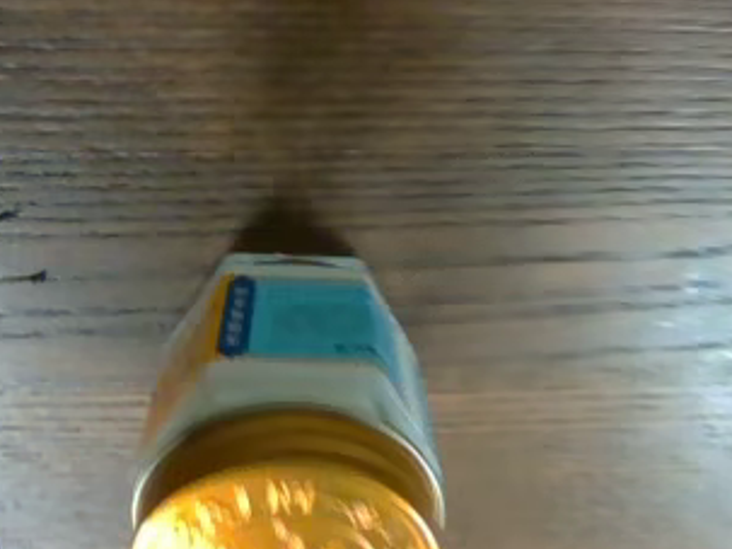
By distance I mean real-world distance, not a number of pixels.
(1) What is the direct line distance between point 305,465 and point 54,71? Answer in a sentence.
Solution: From point 305,465 to point 54,71 it is 7.0 cm.
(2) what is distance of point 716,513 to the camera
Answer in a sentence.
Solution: Measured from the camera, point 716,513 is 17.3 cm away.
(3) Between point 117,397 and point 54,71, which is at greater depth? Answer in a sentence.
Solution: Out of point 117,397 and point 54,71, the one further from the camera is point 117,397.
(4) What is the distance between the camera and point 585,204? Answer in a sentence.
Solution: Relative to the camera, point 585,204 sits at a depth of 13.3 cm.
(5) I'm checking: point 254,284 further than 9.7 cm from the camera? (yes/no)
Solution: yes
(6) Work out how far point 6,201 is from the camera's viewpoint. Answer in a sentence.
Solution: In camera coordinates, point 6,201 has a depth of 12.7 cm.
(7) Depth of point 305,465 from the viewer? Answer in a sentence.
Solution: The depth of point 305,465 is 9.1 cm.
